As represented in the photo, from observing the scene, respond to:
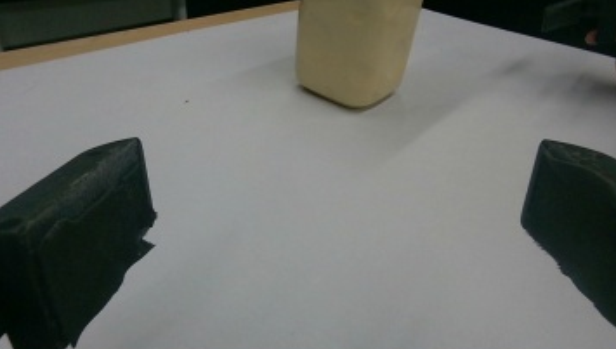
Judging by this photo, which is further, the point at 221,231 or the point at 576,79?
the point at 576,79

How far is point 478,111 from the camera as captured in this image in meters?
0.341

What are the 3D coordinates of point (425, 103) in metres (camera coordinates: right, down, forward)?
(0.109, -0.066, 0.346)

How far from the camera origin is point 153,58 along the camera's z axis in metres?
0.369

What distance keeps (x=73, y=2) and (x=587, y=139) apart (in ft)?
5.932

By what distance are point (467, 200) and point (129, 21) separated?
1.855m

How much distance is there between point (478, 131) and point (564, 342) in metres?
0.187

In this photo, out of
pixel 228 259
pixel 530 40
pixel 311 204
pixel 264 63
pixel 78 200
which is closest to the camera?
pixel 78 200

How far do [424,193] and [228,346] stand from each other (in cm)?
14.9

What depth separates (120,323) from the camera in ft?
0.491

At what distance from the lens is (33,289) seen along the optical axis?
5.5cm

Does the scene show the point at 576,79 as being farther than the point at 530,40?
No

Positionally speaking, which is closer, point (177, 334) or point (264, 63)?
point (177, 334)

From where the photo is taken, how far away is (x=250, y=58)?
1.292 ft

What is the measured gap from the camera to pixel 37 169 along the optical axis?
0.715ft

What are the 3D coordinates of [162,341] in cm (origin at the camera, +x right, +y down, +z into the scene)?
(-5.6, 6.4, 14.6)

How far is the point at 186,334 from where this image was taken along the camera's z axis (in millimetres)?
149

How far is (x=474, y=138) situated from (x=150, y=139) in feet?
0.810

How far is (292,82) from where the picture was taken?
1.157 ft

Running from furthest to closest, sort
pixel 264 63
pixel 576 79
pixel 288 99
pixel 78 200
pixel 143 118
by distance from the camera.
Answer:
pixel 576 79
pixel 264 63
pixel 288 99
pixel 143 118
pixel 78 200

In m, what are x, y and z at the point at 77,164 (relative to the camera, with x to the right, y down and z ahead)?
(-0.044, -0.002, 0.072)

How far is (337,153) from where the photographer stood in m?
0.264

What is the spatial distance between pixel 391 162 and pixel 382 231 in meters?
0.070
